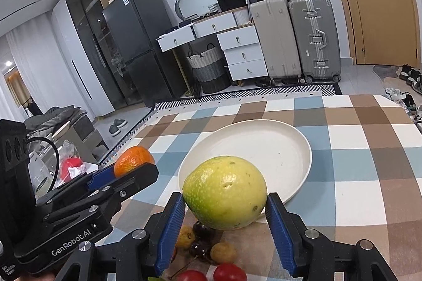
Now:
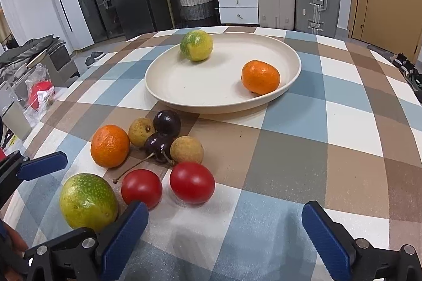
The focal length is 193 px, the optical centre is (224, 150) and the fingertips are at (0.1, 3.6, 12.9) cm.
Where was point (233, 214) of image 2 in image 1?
out of view
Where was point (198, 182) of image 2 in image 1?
[234, 278]
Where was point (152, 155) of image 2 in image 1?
[196, 257]
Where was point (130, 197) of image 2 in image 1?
out of view
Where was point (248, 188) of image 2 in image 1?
[272, 275]
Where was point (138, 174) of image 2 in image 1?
[188, 274]
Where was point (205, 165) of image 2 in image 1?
[238, 264]
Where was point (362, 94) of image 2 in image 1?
[368, 160]
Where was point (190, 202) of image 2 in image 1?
out of view
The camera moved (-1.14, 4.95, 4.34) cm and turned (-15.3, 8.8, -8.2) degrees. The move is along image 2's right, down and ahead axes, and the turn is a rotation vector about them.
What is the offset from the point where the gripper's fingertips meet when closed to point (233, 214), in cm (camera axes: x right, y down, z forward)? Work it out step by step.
In image 1: out of view, so can't triangulate
Estimated depth ≈ 12.4 cm
Right of the camera ≈ 0.6 cm
Down from the camera ≈ 4.3 cm
From the fingertips = (right, down, depth) - fingertips = (0.6, 4.3, 12.4) - (0.1, 3.6, 12.9) = (0.5, 0.7, -0.5) cm
Would the fingertips close on that exact spot? yes
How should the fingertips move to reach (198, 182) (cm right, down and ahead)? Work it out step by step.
In image 1: (234, 278)
Lens distortion: too large to triangulate
Estimated depth ≈ 11.6 cm
Right of the camera = (x - centre x) × depth / focal length = (198 - 224) × 11.6 / 193 = -1.6 cm
Down from the camera = (y - centre y) × depth / focal length = (182 - 150) × 11.6 / 193 = 1.9 cm
From the fingertips = (right, down, depth) - fingertips = (-1.6, 1.9, 11.6) - (0.1, 3.6, 12.9) = (-1.7, -1.7, -1.3) cm
Would the fingertips close on that exact spot? no
